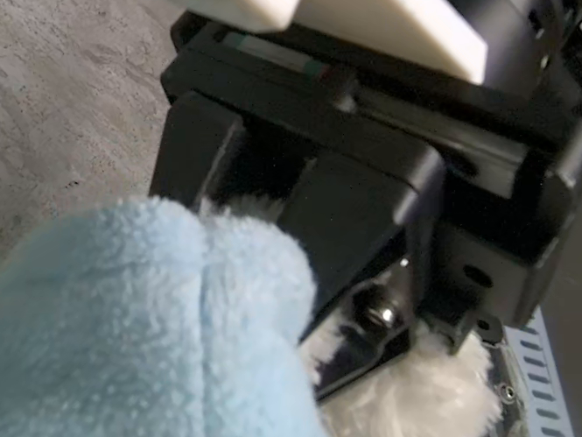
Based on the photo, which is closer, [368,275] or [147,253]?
[147,253]

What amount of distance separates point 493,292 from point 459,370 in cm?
3.1

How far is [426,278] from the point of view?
0.491 ft

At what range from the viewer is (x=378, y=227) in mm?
115

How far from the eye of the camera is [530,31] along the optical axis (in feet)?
0.511

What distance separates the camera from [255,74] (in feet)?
0.443

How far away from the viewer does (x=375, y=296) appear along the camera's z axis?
14.3 cm

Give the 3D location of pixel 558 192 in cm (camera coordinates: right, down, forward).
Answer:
(4.7, -0.5, 11.8)

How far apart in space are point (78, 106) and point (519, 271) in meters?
0.297

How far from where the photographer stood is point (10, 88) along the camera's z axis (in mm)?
336

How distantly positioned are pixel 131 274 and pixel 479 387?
114mm

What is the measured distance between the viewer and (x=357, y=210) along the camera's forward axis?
4.62 inches

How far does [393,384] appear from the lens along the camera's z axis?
0.161m

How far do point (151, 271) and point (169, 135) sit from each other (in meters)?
0.052

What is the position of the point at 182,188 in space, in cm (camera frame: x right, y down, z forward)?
(-2.5, -0.6, 12.9)

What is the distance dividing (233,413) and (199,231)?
0.103 ft

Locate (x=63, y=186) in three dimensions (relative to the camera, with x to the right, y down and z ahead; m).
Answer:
(-0.134, -0.018, 0.325)

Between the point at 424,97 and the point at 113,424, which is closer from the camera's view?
the point at 113,424

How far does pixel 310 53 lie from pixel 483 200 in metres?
0.048

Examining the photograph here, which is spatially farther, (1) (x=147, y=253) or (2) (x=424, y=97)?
(2) (x=424, y=97)

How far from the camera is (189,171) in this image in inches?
5.13
